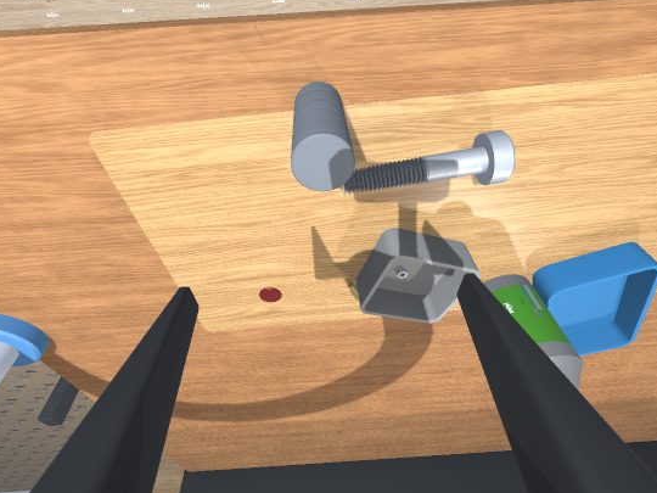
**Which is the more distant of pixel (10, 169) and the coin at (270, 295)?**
the coin at (270, 295)

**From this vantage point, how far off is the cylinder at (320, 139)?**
approximately 15.3 centimeters

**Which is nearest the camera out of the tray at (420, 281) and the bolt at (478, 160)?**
the bolt

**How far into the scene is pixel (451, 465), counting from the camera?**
approximately 85.7 centimeters

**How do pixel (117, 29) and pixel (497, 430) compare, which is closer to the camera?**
pixel (117, 29)

